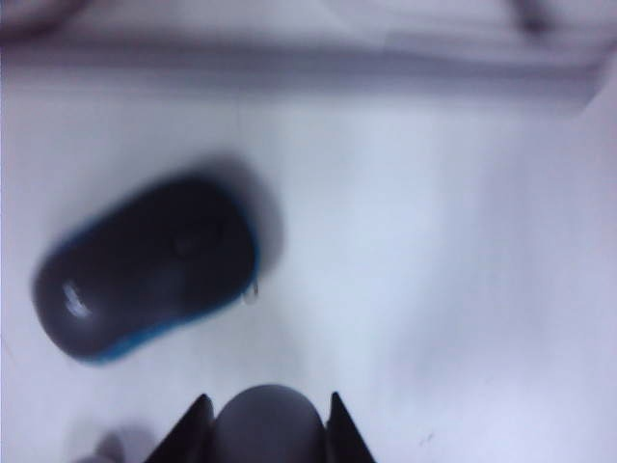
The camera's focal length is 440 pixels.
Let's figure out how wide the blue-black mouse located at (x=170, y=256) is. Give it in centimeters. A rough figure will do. 5cm
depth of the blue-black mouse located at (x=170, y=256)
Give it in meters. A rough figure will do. 0.17m
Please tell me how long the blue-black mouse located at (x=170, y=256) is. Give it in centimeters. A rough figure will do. 9cm
